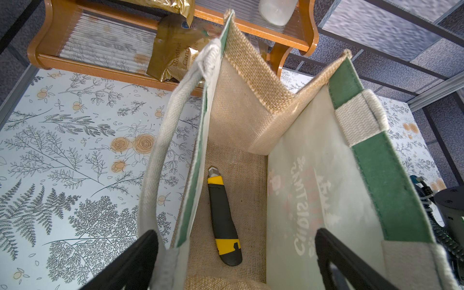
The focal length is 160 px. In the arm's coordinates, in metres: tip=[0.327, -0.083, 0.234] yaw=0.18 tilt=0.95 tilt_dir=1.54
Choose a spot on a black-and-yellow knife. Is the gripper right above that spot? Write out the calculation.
Black-and-yellow knife: at (228, 243)
Spot straight below the gripper: (198, 231)
Error right in the image ≈ 0.047 m
Error up in the image ≈ -0.017 m
Image right, in the arm's axes = (cos(yaw), sin(yaw)) = (cos(0.18), sin(0.18)) = (0.984, 0.179)
Image up, in the arm's axes = (-sin(yaw), cos(yaw)) = (-0.179, 0.984)
Move = error right * image right + error up * image up = 0.047 * (0.984, 0.179) + (-0.017) * (-0.179, 0.984) = (0.049, -0.008) m
Goal = tip + move = (0.327, -0.083) + (0.049, -0.008) = (0.376, -0.091) m
Distance to move = sqrt(0.049^2 + (-0.008)^2) = 0.050 m
Lined up (within 0.02 m)? 0.050 >= 0.02, so no
